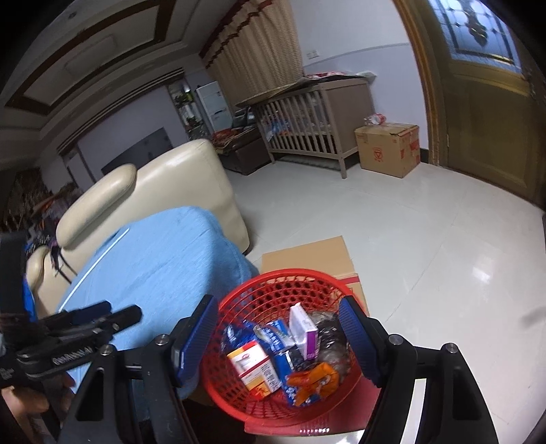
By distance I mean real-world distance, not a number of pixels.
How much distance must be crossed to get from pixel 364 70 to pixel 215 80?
3605mm

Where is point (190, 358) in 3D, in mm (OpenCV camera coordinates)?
(-35, 48, 71)

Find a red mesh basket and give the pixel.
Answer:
(239, 295)

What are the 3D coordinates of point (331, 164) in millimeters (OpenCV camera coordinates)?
(578, -790, 2038)

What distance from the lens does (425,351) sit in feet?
0.208

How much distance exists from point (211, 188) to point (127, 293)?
2.113ft

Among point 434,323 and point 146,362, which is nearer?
point 146,362

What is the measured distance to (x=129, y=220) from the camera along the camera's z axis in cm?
75.2

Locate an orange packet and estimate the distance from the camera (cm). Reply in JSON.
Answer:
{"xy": [314, 377], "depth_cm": 21.0}

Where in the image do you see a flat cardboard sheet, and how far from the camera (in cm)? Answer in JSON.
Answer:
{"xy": [307, 256], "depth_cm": 52.4}

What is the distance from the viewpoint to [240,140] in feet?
7.960

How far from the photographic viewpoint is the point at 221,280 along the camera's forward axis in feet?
1.141

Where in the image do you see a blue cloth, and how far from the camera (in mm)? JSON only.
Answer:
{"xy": [154, 260], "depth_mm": 429}

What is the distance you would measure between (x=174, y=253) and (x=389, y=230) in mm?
1108

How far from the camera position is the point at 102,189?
2.073 ft

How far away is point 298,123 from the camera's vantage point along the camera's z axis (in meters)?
1.761

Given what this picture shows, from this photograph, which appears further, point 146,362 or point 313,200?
point 313,200

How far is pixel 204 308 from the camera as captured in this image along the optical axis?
0.321 feet

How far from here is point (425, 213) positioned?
107.0 centimetres

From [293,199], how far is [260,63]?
2344mm

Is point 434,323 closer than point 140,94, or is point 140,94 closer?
point 434,323
